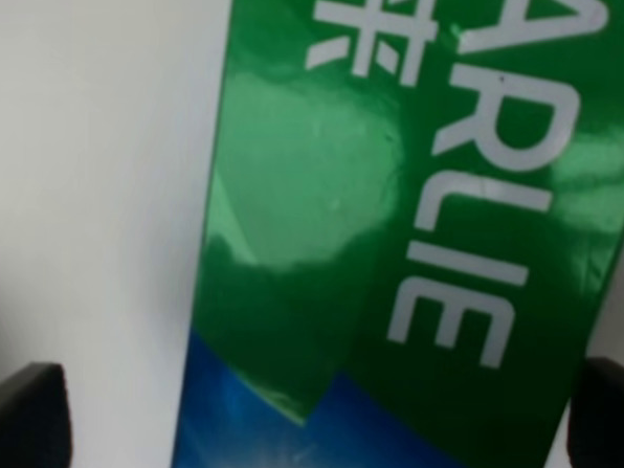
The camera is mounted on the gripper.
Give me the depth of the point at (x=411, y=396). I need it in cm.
9.0 cm.

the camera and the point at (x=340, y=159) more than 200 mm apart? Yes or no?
No.

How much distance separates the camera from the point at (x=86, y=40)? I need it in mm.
133 mm.

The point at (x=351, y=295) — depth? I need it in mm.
88 mm.

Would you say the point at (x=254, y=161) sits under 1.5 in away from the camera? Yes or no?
No.

